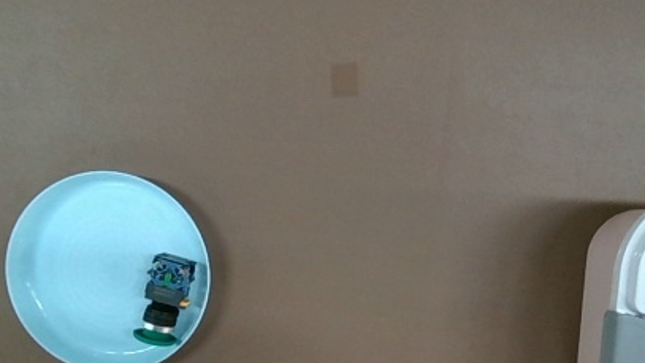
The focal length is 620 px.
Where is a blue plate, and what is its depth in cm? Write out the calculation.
Position in the image: (84, 244)
Edge pixels: (7, 272), (208, 272)
Size in the image = 208 - 7 = 201 px
Real size ≈ 18.2 cm
Distance = focal length × real size / size in the image = 620 × 18.2 / 201 = 56.1 cm
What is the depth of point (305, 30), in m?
0.537
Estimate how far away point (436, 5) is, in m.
0.533
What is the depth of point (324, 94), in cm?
54.4
